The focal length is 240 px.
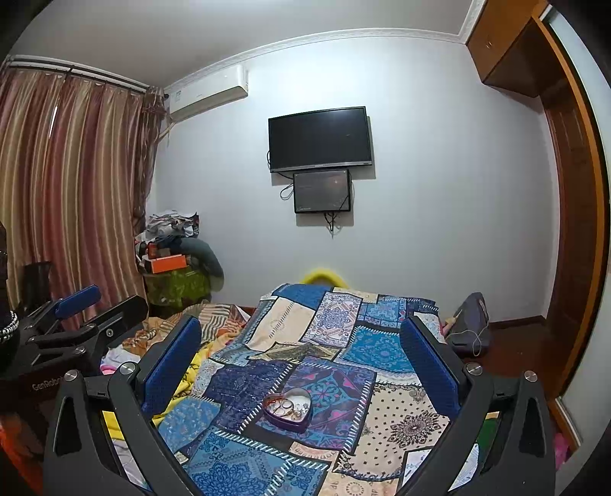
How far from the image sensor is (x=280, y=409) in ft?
1.299

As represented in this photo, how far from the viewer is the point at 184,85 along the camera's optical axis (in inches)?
71.61

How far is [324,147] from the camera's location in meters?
1.522

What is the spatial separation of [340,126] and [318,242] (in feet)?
2.812

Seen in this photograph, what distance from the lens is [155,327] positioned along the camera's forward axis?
3.379 ft

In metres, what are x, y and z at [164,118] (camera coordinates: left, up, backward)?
(1.431, 1.445, -1.939)

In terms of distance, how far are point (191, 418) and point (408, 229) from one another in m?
1.602

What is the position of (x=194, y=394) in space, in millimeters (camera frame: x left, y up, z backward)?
(279, -386, -511)

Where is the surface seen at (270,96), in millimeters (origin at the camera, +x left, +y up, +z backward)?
(221, 1280, -1628)

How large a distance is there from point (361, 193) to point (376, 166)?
0.724 feet

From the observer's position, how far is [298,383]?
49.4 cm

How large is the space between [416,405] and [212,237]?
1950 mm

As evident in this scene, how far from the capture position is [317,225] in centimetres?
170.7

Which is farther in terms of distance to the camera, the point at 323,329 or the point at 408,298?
the point at 408,298

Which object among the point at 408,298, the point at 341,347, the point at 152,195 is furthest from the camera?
the point at 152,195

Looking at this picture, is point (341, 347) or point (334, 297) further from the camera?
point (334, 297)

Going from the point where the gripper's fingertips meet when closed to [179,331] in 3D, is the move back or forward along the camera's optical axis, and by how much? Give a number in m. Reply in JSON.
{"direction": "back", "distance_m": 0.029}

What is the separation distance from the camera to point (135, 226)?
1.883 metres

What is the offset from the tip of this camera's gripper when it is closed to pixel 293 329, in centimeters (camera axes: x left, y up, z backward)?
(1.9, -25.3, -73.0)

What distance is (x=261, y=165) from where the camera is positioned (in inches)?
68.93

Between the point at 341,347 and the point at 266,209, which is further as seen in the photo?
the point at 266,209

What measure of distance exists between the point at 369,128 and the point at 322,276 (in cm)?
114.9

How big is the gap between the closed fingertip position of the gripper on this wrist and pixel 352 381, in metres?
0.463

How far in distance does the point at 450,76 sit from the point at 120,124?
2.902 meters

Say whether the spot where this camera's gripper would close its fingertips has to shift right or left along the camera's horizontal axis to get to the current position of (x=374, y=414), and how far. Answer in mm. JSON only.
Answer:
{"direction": "right", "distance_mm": 158}

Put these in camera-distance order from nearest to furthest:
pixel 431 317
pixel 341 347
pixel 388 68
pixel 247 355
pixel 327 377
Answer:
pixel 327 377
pixel 247 355
pixel 341 347
pixel 431 317
pixel 388 68

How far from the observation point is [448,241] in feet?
4.709
